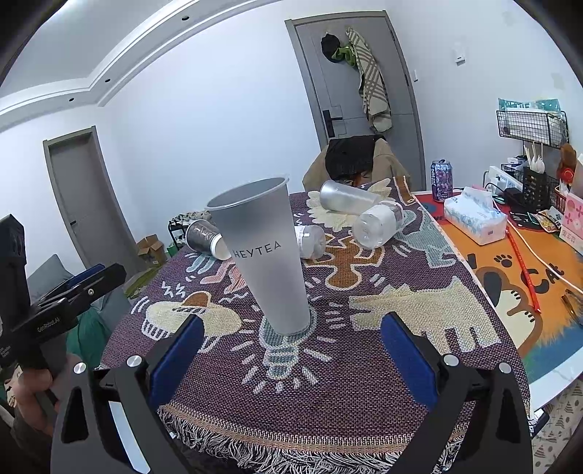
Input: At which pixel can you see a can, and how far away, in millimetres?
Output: 442,181, 482 mm
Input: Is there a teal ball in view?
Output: no
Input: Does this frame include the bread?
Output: no
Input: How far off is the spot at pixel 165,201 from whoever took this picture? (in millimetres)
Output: about 2219 mm
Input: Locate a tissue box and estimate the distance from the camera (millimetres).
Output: 474,215, 323 mm
